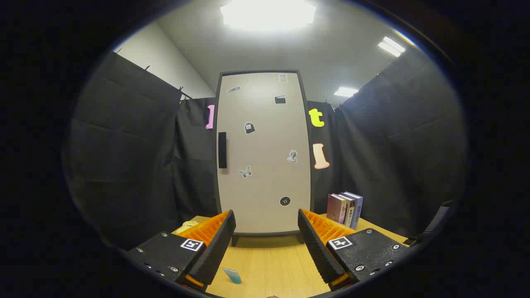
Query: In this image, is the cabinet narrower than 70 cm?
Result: yes
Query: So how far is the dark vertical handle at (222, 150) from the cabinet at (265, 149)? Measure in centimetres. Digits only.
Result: 15.1
